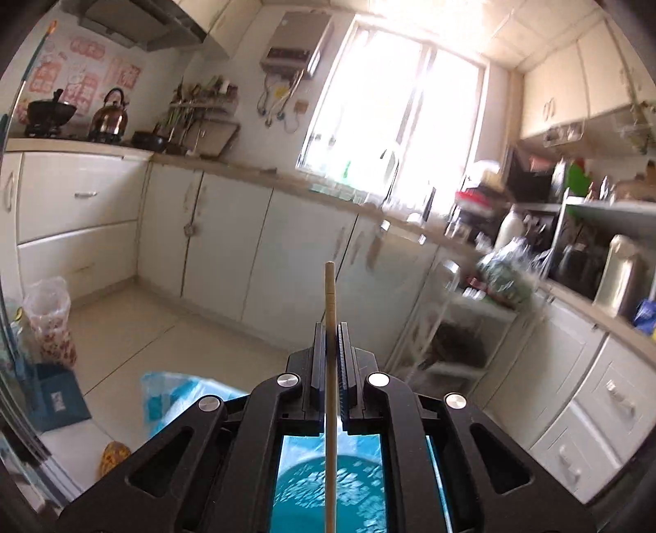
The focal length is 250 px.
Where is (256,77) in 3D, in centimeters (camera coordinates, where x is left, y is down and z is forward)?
(47.8, -129.5, 132.8)

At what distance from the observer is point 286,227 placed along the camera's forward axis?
1037 millimetres

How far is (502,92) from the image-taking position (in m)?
1.186

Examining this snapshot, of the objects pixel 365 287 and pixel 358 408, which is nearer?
pixel 358 408

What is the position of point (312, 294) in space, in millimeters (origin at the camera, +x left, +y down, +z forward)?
(60, 120, 1091)

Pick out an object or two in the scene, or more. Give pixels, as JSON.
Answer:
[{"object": "pink wall stickers", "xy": [84, 65]}, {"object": "thin wood chopstick", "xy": [330, 294]}]

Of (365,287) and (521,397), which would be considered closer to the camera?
(521,397)

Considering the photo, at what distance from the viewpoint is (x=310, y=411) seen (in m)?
0.065

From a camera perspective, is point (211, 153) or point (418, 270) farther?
point (211, 153)

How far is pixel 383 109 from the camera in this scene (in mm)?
1420

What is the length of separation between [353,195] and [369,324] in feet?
2.654

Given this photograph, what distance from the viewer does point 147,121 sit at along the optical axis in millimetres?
1253

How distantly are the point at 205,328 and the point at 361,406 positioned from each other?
4.148ft

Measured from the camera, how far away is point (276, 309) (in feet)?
3.708

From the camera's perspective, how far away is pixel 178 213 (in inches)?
42.01

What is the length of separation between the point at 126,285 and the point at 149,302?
222 mm

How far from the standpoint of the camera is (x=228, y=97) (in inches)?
52.72

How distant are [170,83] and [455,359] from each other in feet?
8.007
